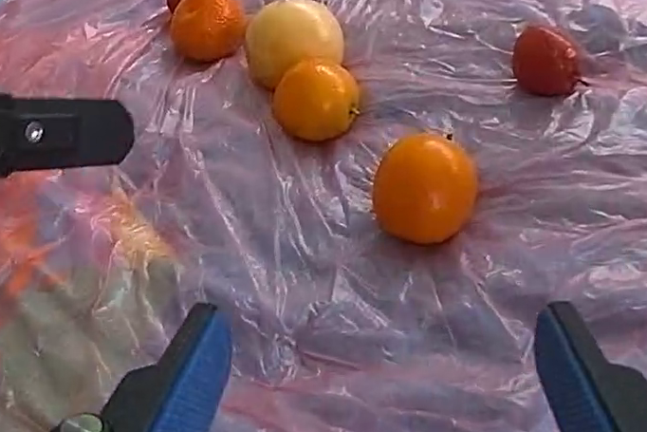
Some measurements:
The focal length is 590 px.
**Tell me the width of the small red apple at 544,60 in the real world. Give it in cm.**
~3.0 centimeters.

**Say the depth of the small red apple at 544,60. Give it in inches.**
~9.8 inches.

